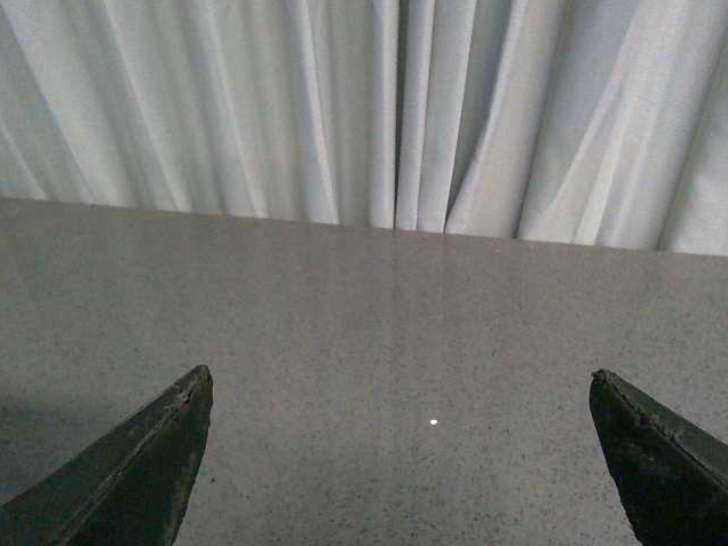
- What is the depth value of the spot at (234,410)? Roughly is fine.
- approx. 385 mm
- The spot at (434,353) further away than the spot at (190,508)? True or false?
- true
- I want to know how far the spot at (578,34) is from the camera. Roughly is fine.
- approx. 479 mm
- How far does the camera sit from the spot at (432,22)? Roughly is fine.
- approx. 509 mm
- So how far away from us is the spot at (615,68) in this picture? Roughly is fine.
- approx. 470 mm
